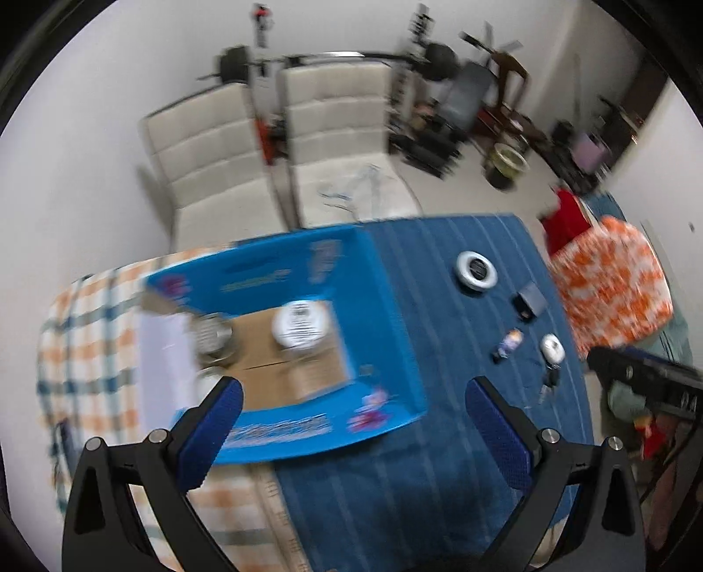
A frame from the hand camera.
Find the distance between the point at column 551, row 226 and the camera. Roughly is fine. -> About 1.39 meters from the camera.
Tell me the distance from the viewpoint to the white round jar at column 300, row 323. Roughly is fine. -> Estimated at 0.35 meters.
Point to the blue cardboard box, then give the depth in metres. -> column 387, row 317, 0.30 meters
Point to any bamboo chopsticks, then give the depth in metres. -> I don't see the bamboo chopsticks anywhere in the frame.
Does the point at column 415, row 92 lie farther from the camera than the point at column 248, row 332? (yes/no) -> yes
